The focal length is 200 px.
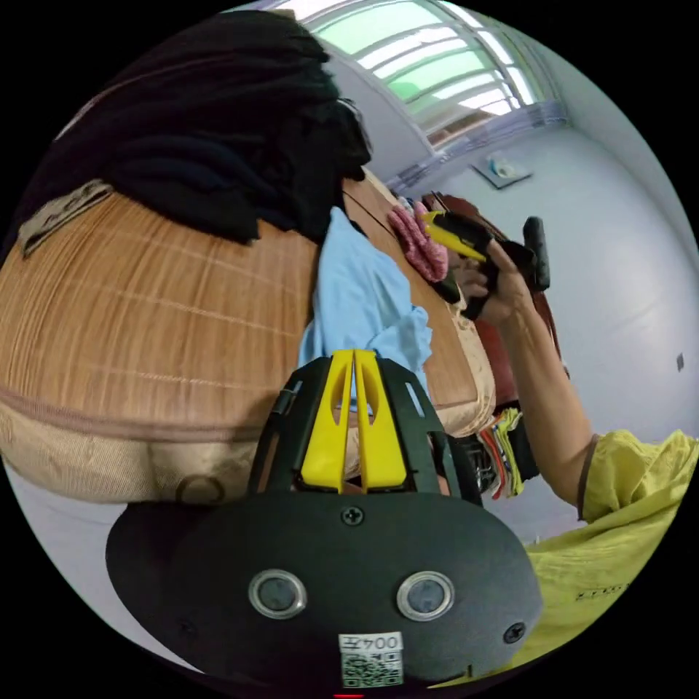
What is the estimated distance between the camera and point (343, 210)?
1.447 ft

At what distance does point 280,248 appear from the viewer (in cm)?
28.7

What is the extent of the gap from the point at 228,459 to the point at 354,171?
3.718 ft

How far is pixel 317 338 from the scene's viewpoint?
0.263 meters

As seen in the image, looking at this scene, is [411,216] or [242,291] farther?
[411,216]

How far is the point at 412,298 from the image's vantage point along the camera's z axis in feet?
2.206

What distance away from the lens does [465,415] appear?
71.9 centimetres

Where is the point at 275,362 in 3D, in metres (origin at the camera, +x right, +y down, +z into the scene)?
(-0.084, 0.007, 0.218)

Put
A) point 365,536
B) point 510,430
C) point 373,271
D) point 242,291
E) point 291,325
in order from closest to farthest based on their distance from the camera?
1. point 365,536
2. point 242,291
3. point 291,325
4. point 373,271
5. point 510,430

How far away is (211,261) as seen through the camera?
190mm

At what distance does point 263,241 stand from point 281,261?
0.138 feet

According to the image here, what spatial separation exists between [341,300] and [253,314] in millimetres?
154

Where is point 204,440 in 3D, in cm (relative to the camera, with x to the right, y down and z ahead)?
(-12.2, 6.9, 13.5)

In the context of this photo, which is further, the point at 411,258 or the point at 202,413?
the point at 411,258

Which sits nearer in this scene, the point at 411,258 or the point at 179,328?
the point at 179,328

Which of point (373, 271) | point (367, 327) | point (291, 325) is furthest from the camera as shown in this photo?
point (373, 271)

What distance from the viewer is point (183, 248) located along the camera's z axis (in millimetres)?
164

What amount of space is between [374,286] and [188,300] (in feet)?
1.189

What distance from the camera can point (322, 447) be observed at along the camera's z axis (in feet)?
0.231

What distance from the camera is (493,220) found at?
1.545 m

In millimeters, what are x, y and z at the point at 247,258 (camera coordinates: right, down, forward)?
(-137, -129, 232)

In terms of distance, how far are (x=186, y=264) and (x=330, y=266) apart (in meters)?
0.233

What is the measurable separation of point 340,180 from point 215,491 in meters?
0.605
